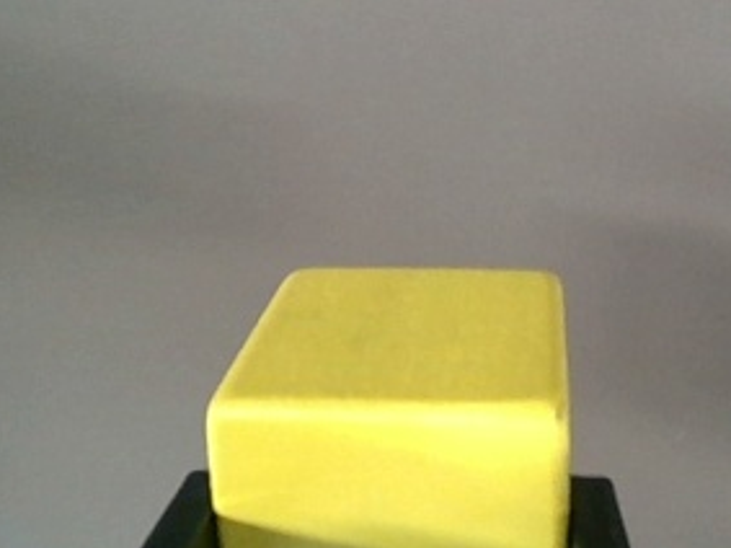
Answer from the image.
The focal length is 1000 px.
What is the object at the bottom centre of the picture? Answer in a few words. A yellow block
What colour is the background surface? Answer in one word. Grey
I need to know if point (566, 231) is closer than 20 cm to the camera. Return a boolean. false
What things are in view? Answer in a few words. Yellow block, black gripper fingers, grey surface
